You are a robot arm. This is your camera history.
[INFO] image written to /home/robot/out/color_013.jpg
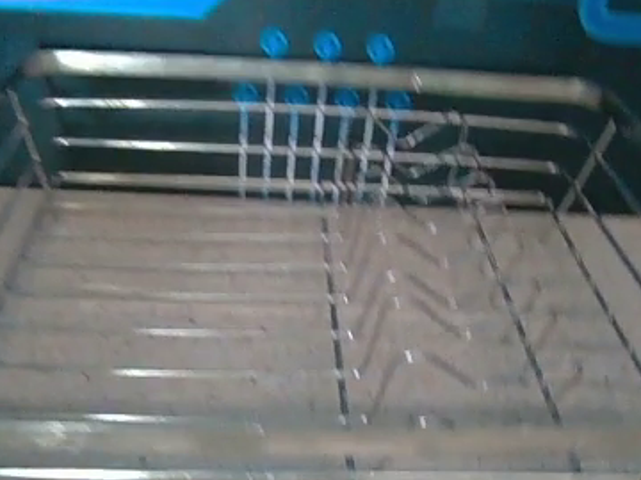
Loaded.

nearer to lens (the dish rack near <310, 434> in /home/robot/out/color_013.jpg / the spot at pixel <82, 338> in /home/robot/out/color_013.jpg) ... the dish rack near <310, 434> in /home/robot/out/color_013.jpg
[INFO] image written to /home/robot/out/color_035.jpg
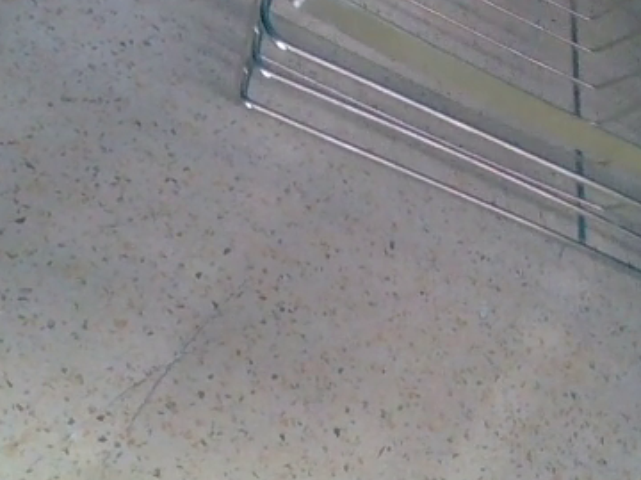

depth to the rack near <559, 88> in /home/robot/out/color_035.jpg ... 19.4 inches
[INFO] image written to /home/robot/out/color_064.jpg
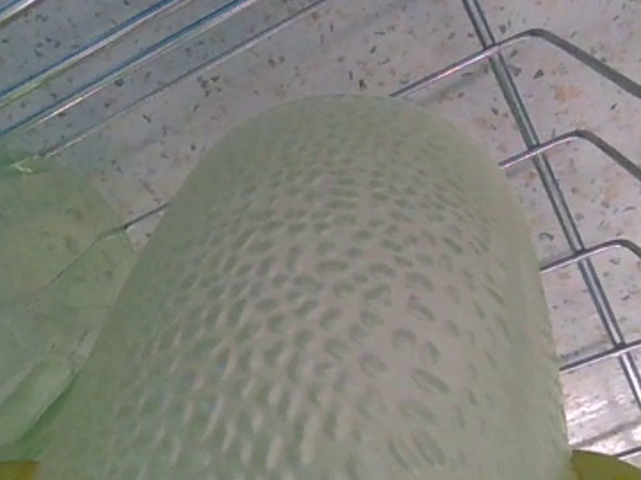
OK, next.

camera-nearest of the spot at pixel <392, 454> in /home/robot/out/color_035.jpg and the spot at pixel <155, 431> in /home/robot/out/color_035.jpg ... the spot at pixel <155, 431> in /home/robot/out/color_035.jpg
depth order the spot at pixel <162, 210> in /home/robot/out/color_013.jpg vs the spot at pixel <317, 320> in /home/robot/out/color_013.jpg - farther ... the spot at pixel <162, 210> in /home/robot/out/color_013.jpg
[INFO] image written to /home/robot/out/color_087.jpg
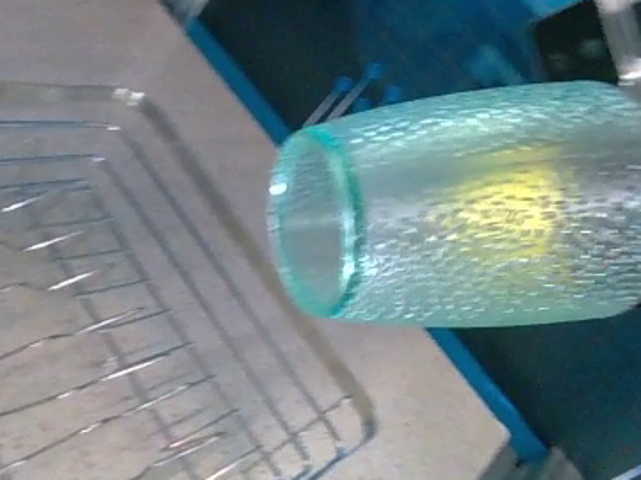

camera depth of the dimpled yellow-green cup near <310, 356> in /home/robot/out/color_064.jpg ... 2.8 inches
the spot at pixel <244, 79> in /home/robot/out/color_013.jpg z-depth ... 19.2 inches
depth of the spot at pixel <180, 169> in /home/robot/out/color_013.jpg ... 20.8 inches
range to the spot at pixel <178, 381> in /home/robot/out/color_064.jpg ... 2.7 inches
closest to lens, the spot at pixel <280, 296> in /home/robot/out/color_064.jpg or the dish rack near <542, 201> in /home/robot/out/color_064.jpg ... the spot at pixel <280, 296> in /home/robot/out/color_064.jpg
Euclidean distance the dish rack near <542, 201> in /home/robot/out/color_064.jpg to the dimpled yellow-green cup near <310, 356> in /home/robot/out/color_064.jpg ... 6.5 inches
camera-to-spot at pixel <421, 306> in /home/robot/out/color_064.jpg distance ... 3.1 inches
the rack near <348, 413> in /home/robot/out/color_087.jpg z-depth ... 23.6 inches
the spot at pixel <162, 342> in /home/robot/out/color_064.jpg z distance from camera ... 2.9 inches
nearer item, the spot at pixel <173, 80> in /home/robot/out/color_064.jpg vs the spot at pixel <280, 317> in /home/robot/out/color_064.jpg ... the spot at pixel <280, 317> in /home/robot/out/color_064.jpg
